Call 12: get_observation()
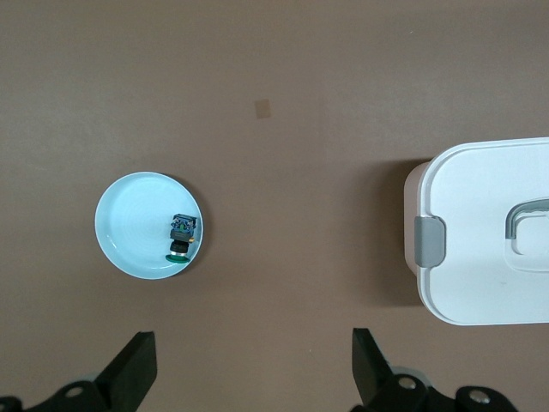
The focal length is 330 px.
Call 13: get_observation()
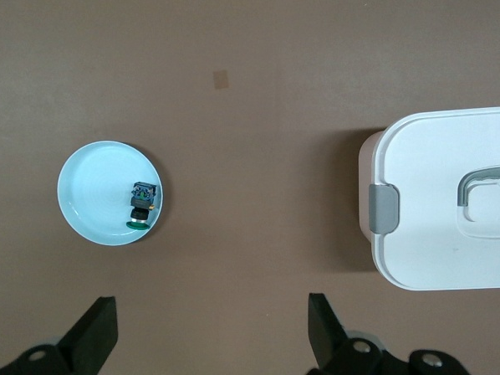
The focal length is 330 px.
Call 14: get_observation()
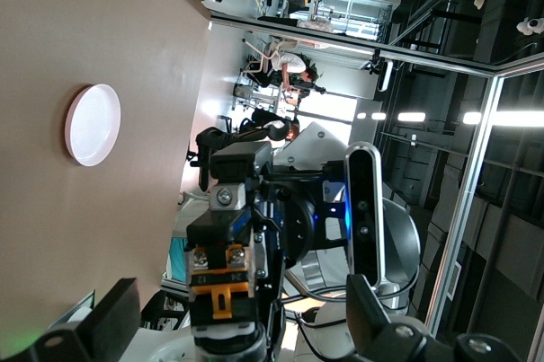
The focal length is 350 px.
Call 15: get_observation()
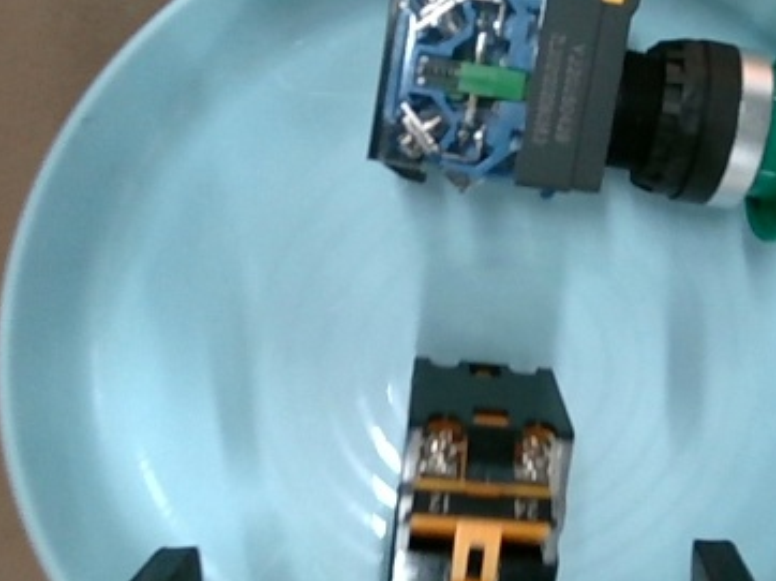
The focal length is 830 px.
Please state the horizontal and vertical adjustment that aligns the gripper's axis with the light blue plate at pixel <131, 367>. left 66 mm, up 37 mm
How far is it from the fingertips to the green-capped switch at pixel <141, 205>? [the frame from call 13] 414 mm
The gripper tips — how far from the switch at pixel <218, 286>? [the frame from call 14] 32 mm
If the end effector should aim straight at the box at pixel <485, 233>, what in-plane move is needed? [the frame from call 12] right 272 mm, up 11 mm
